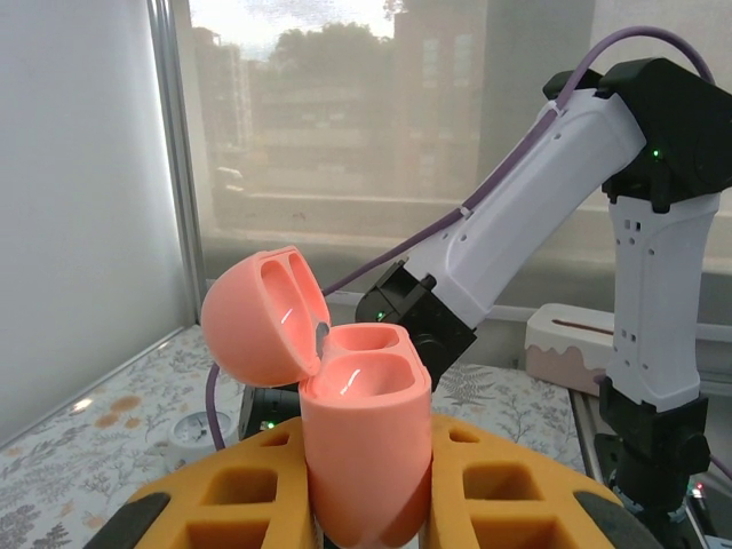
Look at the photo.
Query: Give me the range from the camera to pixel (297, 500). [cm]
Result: 6.1 cm.
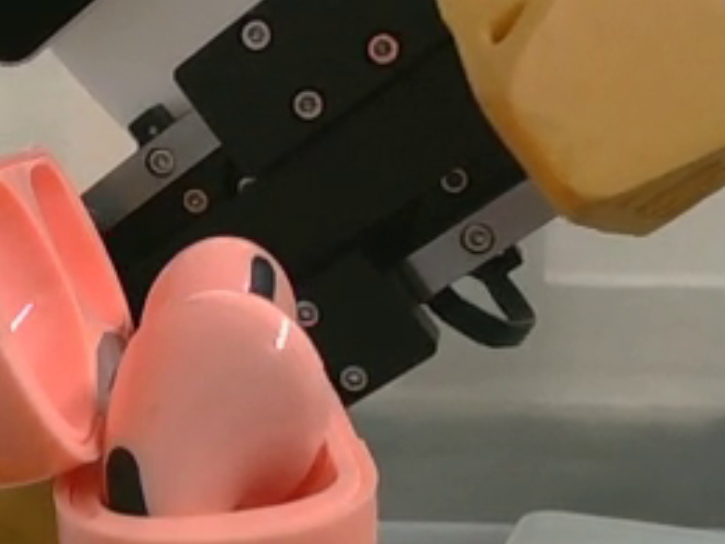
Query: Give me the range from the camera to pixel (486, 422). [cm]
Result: 86.5 cm.
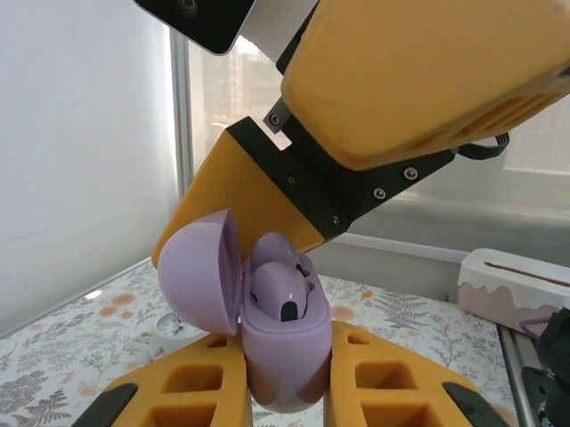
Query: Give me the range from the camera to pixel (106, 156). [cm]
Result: 72.9 cm.
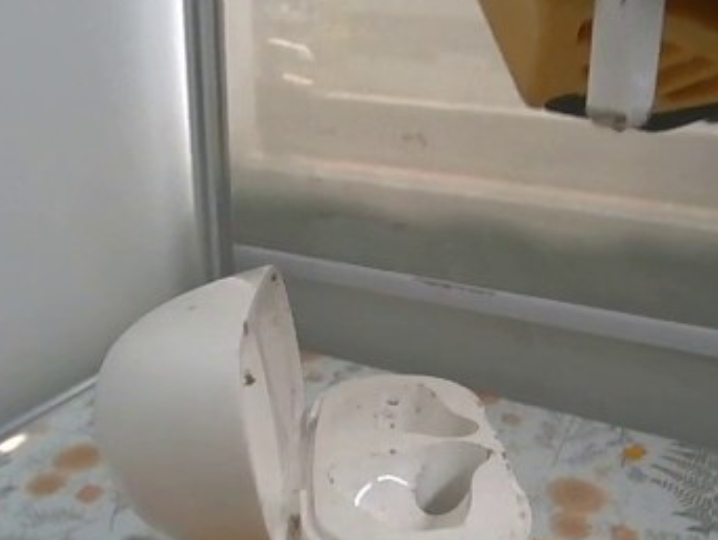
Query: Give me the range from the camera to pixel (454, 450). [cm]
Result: 7.3 cm.
